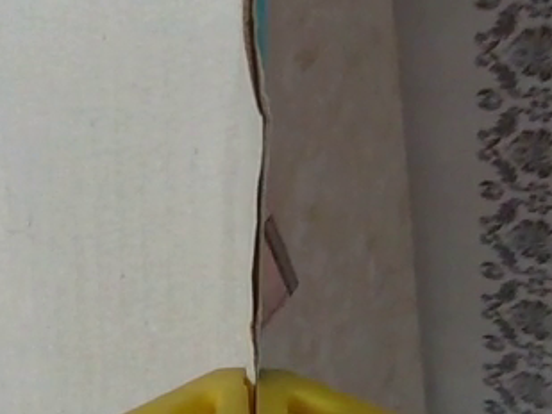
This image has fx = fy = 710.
**Question:** Give the depth of the spot at [517, 0] relative to the camera.
(1) 36.6 cm (2) 76.4 cm
**Answer:** 1

**Question:** What's the z-distance of the spot at [418, 341] from the camera?
(1) 25.2 cm (2) 49.8 cm
**Answer:** 2

**Question:** Please report the distance between the lens and the spot at [431, 72].
(1) 41.6 cm (2) 63.5 cm
**Answer:** 1

**Question:** In this picture, how far from the camera is the spot at [374, 79]?
(1) 9.1 cm (2) 14.6 cm (3) 23.6 cm (4) 38.0 cm
**Answer:** 4

**Question:** Please report the distance between the lens and the spot at [363, 304].
(1) 23.8 cm (2) 74.5 cm (3) 42.1 cm (4) 131.8 cm
**Answer:** 3

**Question:** Estimate how far from the lens the spot at [320, 357] is.
(1) 67.2 cm (2) 13.4 cm (3) 22.9 cm (4) 39.2 cm
**Answer:** 4

